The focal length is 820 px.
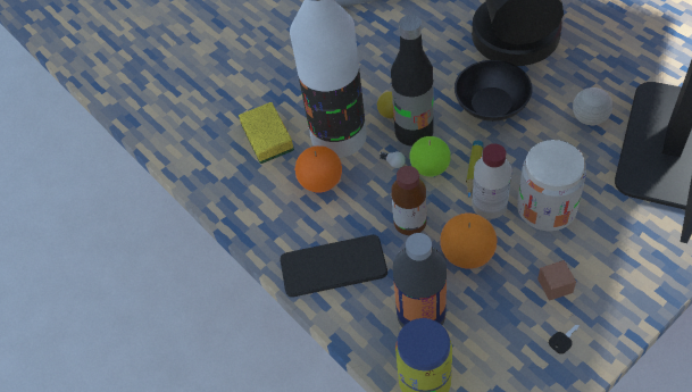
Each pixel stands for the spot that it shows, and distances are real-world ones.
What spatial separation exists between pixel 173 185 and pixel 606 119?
664 mm

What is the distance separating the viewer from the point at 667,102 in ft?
4.11

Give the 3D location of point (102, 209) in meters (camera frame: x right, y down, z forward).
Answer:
(-0.719, 0.040, 2.386)

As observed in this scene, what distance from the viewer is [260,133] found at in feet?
4.16

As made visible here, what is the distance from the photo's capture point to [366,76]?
1.35 metres

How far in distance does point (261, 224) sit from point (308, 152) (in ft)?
0.42

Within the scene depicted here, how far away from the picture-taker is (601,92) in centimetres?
121.7

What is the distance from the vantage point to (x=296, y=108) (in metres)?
1.33

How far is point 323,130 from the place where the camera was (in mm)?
1210

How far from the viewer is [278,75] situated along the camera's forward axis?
54.00 inches

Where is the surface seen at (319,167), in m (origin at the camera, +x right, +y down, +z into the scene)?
(-0.038, -0.041, 1.179)

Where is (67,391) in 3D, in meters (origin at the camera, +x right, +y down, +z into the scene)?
(-0.713, 0.500, 2.072)

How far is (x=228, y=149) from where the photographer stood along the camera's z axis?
1.29m

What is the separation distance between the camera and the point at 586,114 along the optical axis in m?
1.22
